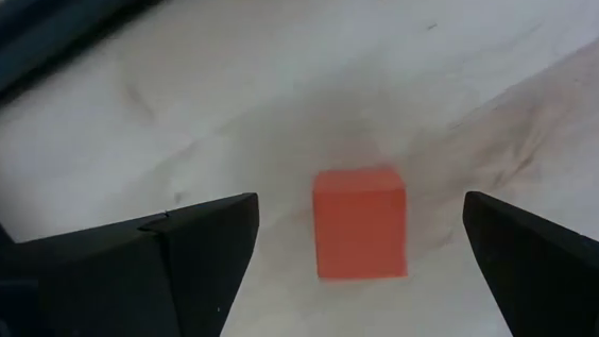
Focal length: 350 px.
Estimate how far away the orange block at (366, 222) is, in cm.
11.3
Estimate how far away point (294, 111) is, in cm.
13.8
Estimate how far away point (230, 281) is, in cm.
8.5
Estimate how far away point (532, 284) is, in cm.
7.5
